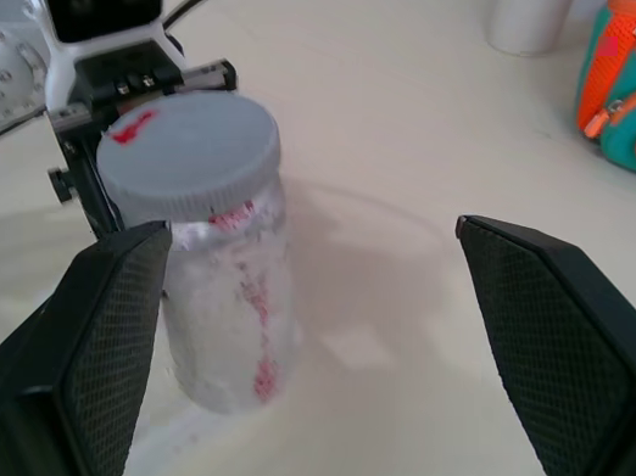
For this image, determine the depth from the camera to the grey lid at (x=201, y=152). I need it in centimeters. 13.8 centimeters
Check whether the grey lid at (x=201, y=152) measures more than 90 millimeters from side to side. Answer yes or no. no
